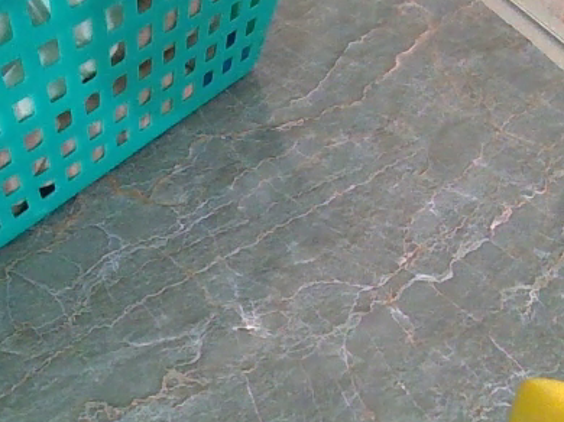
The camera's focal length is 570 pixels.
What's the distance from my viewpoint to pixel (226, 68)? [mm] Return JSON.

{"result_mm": 220}

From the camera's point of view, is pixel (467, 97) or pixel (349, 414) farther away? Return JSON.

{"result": "pixel (467, 97)"}

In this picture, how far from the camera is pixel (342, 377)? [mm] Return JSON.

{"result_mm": 164}

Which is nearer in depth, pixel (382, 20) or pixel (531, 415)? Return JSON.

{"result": "pixel (531, 415)"}

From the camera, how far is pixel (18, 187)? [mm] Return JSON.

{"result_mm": 166}

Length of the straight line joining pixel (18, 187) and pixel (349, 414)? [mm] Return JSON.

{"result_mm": 117}

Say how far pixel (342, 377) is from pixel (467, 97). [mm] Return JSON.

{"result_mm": 135}

